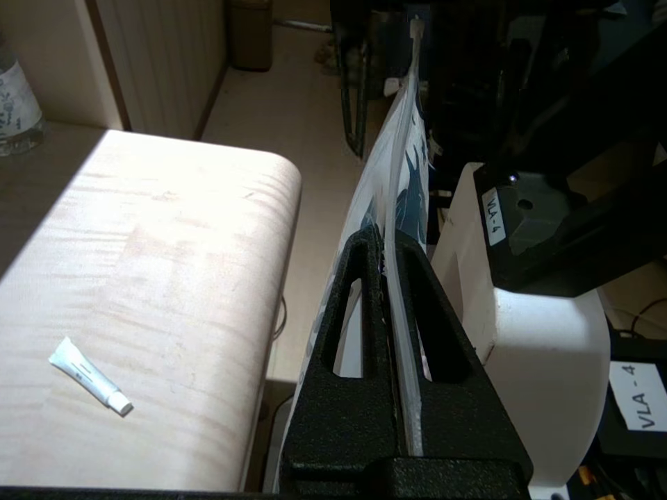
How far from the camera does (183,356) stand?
1.081 ft

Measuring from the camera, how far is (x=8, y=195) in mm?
406

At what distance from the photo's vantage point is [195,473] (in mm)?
284

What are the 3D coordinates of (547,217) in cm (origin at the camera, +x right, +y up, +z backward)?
(11.4, 1.7, -23.8)

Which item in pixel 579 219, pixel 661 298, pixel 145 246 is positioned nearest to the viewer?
pixel 579 219

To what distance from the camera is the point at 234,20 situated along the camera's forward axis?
5.803 feet

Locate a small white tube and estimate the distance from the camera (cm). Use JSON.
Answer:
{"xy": [92, 376], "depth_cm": 31.3}

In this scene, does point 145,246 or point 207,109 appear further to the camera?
point 207,109

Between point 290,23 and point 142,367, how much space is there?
2195 mm

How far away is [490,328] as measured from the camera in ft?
0.747

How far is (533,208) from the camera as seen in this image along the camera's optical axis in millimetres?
243

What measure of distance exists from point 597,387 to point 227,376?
9.24 inches

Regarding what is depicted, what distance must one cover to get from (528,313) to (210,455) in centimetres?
21.6

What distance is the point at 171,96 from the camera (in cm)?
130.2

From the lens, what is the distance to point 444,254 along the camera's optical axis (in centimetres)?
34.2

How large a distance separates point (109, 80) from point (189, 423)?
1.109 ft

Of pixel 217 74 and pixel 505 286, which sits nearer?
pixel 505 286

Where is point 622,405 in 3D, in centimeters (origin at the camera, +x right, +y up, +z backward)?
(25.8, -13.9, -39.1)

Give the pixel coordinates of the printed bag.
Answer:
(407, 148)
